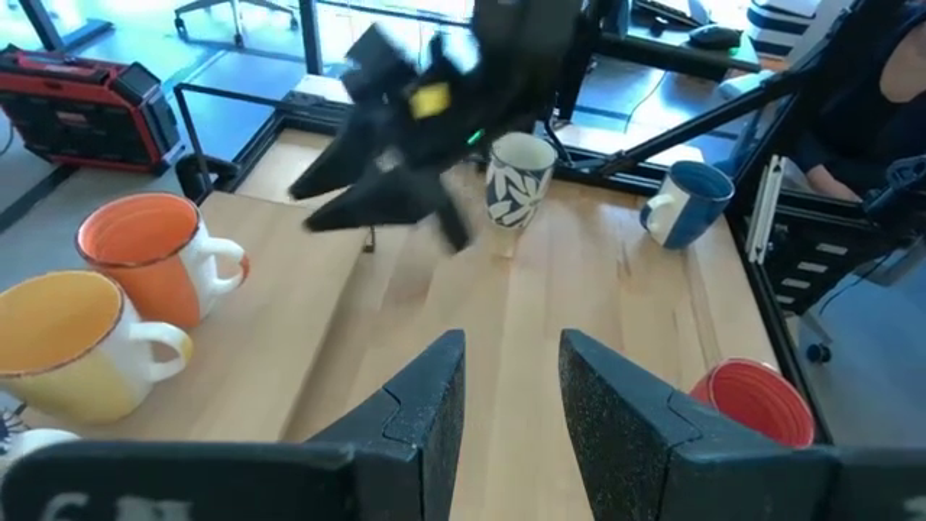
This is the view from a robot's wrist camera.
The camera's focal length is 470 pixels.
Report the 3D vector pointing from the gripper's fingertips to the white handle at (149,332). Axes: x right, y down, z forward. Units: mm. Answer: (-238, 29, 224)
